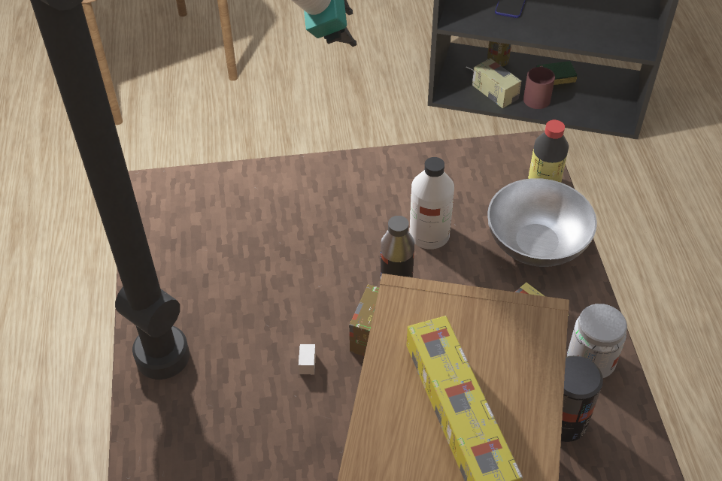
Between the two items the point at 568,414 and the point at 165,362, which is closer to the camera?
the point at 568,414

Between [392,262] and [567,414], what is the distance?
13.26 inches

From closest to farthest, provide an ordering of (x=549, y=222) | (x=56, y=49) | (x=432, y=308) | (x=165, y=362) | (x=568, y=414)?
1. (x=56, y=49)
2. (x=432, y=308)
3. (x=568, y=414)
4. (x=165, y=362)
5. (x=549, y=222)

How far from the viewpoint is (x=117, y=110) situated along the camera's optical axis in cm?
280.2

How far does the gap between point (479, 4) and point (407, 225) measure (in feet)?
5.00

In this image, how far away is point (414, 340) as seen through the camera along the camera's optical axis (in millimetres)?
1005

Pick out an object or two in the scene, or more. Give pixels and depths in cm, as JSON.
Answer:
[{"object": "block", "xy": [307, 359], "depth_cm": 138.2}, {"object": "bowl", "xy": [541, 222], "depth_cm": 157.4}]

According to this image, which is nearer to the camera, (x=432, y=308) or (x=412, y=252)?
(x=432, y=308)

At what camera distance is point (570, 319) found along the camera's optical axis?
4.768ft

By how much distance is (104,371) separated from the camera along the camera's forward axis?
90.00 inches

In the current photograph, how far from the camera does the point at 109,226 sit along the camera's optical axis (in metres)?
1.16

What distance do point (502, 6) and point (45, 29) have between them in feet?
6.46

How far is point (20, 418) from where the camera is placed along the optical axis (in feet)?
7.24

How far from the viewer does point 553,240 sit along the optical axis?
1.55 metres

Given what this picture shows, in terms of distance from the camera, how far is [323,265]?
5.002ft

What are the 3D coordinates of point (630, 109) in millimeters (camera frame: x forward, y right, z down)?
(2845, 800, -389)

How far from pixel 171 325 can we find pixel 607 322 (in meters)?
0.60

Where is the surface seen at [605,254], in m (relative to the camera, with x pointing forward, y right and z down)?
(2.506, 0.640, 0.036)
